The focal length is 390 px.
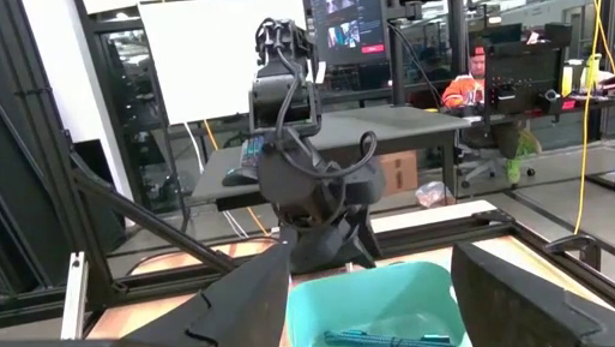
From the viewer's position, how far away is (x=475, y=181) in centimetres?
331.0

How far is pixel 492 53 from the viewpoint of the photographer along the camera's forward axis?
2.06 meters

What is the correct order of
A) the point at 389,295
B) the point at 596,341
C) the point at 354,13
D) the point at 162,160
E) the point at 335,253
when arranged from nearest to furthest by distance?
the point at 596,341 → the point at 335,253 → the point at 389,295 → the point at 354,13 → the point at 162,160

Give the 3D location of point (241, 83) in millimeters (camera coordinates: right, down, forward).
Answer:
(-484, -669, 2984)

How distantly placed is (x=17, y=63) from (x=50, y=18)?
9.656 feet

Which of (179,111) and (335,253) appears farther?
(179,111)

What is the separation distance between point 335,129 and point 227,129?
7.031ft

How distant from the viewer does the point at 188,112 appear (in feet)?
9.86

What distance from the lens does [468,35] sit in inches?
136.26

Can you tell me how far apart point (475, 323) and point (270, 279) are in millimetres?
49

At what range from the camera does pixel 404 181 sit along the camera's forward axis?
3.35 meters

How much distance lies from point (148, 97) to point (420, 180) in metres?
2.49

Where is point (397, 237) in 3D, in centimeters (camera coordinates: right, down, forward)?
(17.3, 12.2, 72.9)

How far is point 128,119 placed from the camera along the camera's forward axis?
351.6cm

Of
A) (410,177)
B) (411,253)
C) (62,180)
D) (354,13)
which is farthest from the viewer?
(410,177)

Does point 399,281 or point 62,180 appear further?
point 62,180

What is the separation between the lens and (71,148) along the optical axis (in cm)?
60.9

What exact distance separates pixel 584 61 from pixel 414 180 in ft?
4.92

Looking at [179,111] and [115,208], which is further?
[179,111]

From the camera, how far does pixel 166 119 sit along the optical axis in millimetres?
3028

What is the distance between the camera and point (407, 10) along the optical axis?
126.0cm

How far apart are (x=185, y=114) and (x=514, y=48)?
2.26 metres

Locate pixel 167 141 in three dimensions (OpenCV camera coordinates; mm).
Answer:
(-1101, -253, 3185)
